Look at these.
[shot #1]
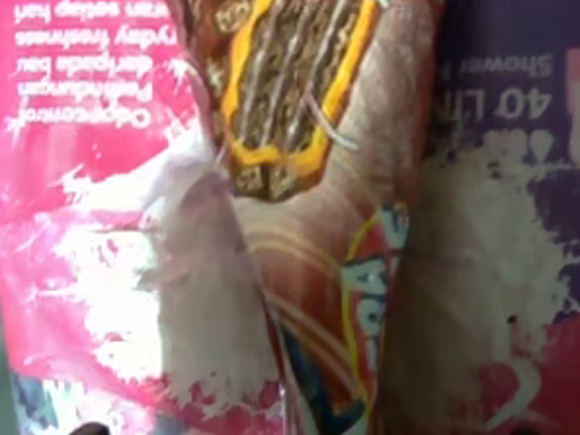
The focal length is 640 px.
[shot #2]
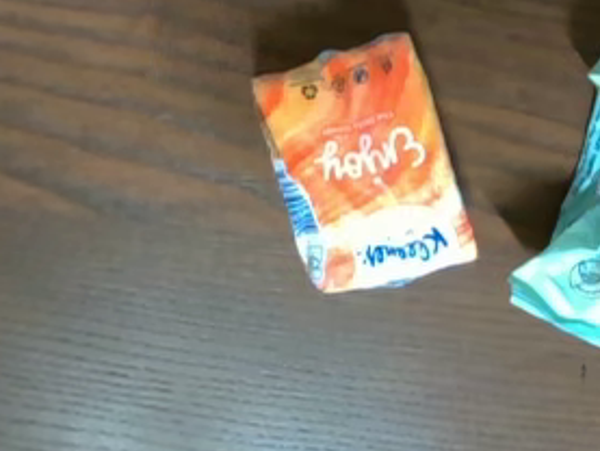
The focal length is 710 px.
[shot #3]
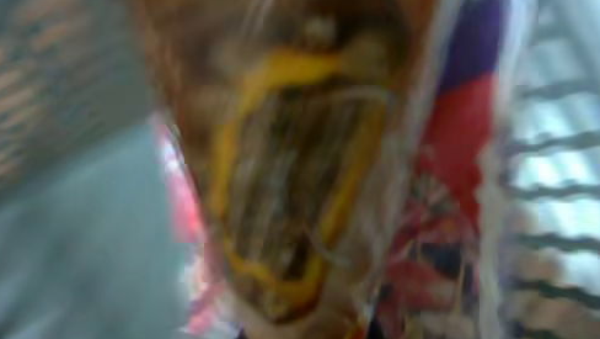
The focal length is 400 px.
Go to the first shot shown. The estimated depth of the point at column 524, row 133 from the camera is 8.7 centimetres.
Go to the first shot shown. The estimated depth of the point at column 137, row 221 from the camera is 10.6 centimetres.
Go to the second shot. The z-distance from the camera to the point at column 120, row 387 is 24.9 centimetres.
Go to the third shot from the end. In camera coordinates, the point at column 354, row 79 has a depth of 7.8 centimetres.
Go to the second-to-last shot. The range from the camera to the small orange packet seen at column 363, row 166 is 20.8 centimetres.
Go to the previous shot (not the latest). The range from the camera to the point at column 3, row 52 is 23.7 centimetres.
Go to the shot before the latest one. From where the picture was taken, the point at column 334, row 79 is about 20.8 centimetres away.
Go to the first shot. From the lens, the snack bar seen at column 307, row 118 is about 7.9 centimetres away.
